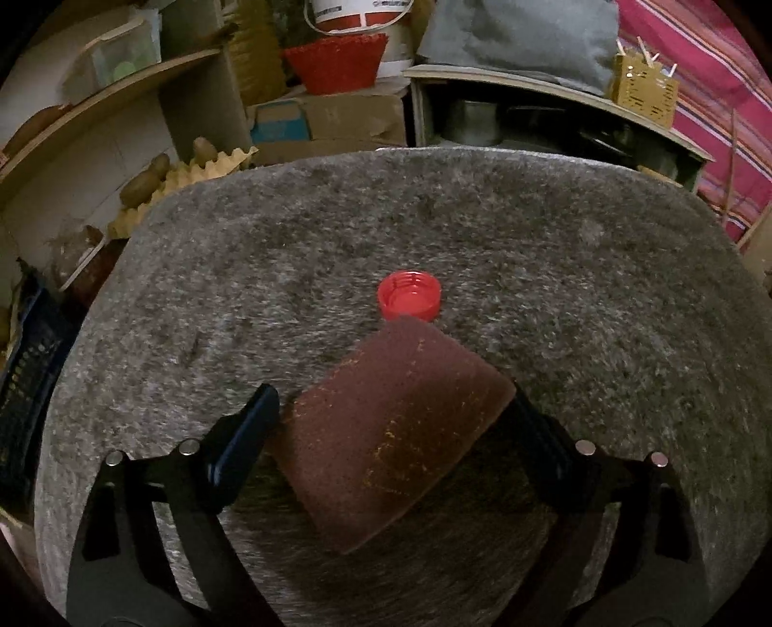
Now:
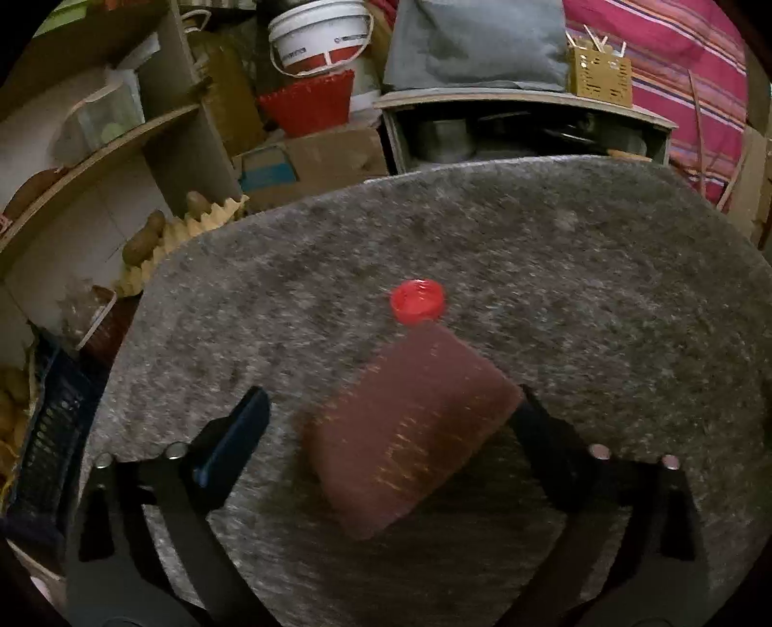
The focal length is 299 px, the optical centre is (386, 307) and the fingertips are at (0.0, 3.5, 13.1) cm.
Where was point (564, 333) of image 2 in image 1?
[570, 367]
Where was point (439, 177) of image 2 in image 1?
[459, 157]
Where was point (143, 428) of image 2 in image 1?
[102, 390]
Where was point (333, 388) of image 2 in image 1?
[296, 384]
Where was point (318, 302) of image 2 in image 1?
[298, 277]
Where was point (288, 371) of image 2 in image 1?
[250, 354]
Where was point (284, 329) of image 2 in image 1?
[256, 303]
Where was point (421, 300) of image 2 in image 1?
[414, 296]
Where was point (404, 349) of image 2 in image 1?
[385, 348]
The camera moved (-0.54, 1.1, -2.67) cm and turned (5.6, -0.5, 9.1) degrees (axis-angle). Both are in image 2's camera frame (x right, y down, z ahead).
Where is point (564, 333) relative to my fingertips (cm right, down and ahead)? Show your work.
Same point in image 1: (570, 367)
Lens distortion: noticeable, but triangulation still works here
Without the rotation = (570, 367) rotated by (-5.6, 0.5, -9.1) degrees = (587, 367)
Shift in y = 367 - 333 = 34 px
Pixels from centre = 367 - 307 = 60 px
Depth = (focal length * move down - pixels from centre * move ahead) / shift = (299 * 1.1 - 60 * (-2.67)) / 34 = (328.9 - (-160.2)) / 34 = 489.1 / 34 = 14.4 cm
Right of the camera ≈ 9.9 cm
Down from the camera ≈ 1.5 cm
From the fingertips = (right, down, depth) - fingertips = (9.9, 1.5, 14.4) - (0.0, 3.5, 13.1) = (9.9, -2.0, 1.3) cm
Between the fingers? no
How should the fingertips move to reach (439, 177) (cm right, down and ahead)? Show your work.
Same point in image 1: (459, 157)
Lens distortion: too large to triangulate
Estimated depth ≈ 27.3 cm
Right of the camera ≈ 5.3 cm
Down from the camera ≈ -12.9 cm
From the fingertips = (right, down, depth) - fingertips = (5.3, -12.9, 27.3) - (0.0, 3.5, 13.1) = (5.3, -16.4, 14.2) cm
Between the fingers? no
